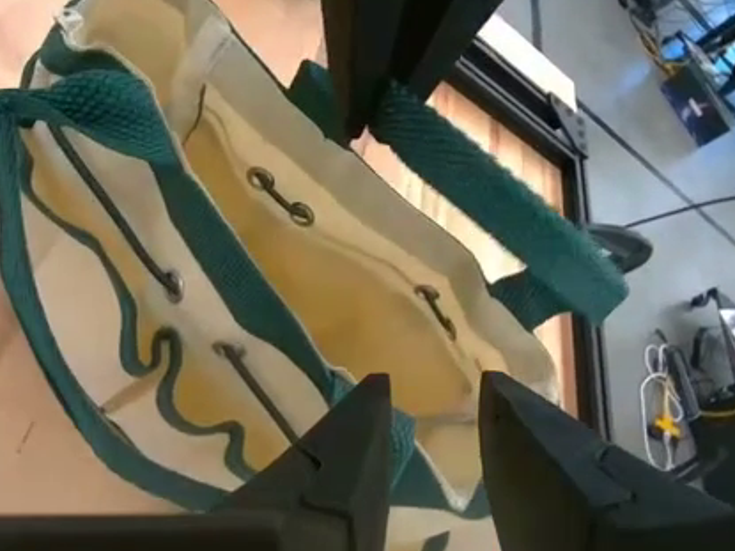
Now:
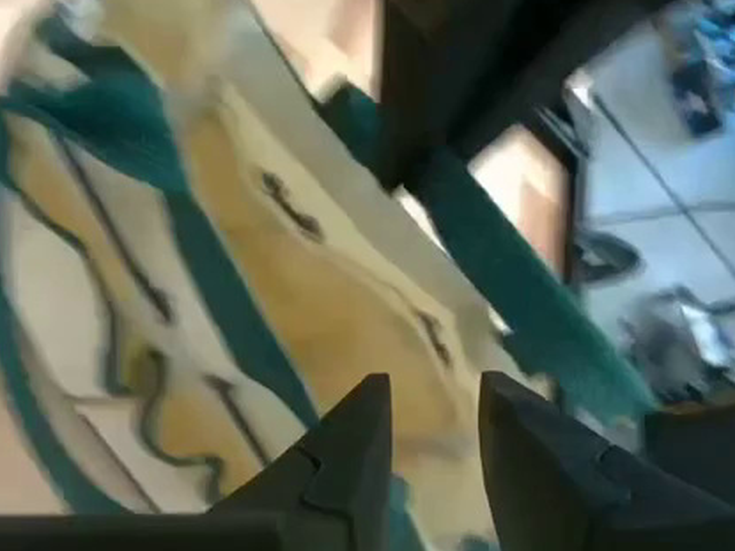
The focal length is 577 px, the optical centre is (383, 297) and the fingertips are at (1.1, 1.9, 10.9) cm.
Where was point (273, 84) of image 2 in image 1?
[248, 81]
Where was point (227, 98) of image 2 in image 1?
[213, 105]
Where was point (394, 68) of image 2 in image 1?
[332, 17]
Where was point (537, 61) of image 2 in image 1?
out of view
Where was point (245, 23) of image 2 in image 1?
[221, 30]
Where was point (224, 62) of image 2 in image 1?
[206, 74]
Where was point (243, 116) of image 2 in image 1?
[230, 119]
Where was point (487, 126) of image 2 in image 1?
[434, 62]
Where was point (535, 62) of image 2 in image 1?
out of view
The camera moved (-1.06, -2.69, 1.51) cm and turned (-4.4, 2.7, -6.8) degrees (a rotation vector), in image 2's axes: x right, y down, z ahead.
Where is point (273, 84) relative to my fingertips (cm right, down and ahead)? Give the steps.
Same point in image 1: (248, 81)
Lens distortion: small
With the camera's turn undone = (248, 81) rotated by (4.4, -2.7, 6.8) degrees = (245, 9)
Disparity in y = 9 − 84 = -75 px
Pixels from centre = 9 − 297 = -288 px
Depth = (focal length × move down − pixels from centre × move ahead) / disparity = (577 × (-2.69) − (-288) × 1.51) / (-75) = (-1552.13 − (-434.88)) / (-75) = -1117.25 / (-75) = 14.9 cm
Right of the camera = (x − centre x) × depth / focal length = (273 − 383) × 14.9 / 577 = -2.8 cm
Down from the camera = (y − centre y) × depth / focal length = (84 − 297) × 14.9 / 577 = -5.5 cm
Offset = (right, down, depth) − fingertips = (-2.8, -5.5, 14.9) − (1.1, 1.9, 10.9) = (-3.9, -7.4, 4.0) cm
Is that point where the fingertips would close? no
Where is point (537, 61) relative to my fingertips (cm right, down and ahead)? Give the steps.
Same point in image 1: out of view, so can't triangulate
Depth by eye ≈ 10.2 cm
Right of the camera = (x − centre x) × depth / focal length = (537 − 383) × 10.2 / 577 = 2.7 cm
Down from the camera = (y − centre y) × depth / focal length = (61 − 297) × 10.2 / 577 = -4.2 cm
Offset = (right, down, depth) − fingertips = (2.7, -4.2, 10.2) − (1.1, 1.9, 10.9) = (1.6, -6.1, -0.7) cm
Is that point where the fingertips would close? no
